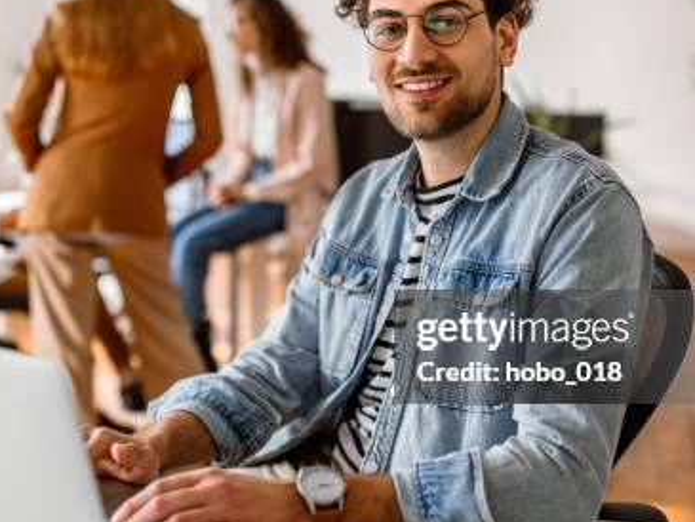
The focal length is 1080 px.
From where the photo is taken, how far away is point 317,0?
9.41 metres

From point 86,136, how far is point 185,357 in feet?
2.41

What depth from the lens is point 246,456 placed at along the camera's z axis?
4.56ft

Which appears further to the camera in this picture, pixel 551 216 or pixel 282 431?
pixel 282 431

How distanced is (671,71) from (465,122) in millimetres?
7748

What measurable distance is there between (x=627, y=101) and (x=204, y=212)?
5526mm

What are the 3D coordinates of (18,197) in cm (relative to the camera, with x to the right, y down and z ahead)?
(-154, -30, 496)

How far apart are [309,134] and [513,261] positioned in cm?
267

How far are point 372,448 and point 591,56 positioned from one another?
7.92m

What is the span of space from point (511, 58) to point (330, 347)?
0.46 m

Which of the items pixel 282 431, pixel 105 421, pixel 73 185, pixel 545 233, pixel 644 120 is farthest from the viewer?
pixel 644 120

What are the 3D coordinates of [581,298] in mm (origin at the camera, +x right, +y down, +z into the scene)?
(243, 38, 1138)

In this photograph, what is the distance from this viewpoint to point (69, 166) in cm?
293

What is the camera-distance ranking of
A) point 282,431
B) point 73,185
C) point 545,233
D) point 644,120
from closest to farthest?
point 545,233, point 282,431, point 73,185, point 644,120

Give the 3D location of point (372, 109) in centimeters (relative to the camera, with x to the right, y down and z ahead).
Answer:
(10, -61, 435)

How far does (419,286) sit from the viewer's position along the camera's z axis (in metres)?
1.34

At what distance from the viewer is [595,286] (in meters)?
1.14

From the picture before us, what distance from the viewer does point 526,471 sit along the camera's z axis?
40.3 inches

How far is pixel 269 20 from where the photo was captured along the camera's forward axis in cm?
380

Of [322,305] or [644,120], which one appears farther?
[644,120]

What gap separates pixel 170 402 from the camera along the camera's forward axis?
1.33 meters

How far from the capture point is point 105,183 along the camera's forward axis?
2939 mm
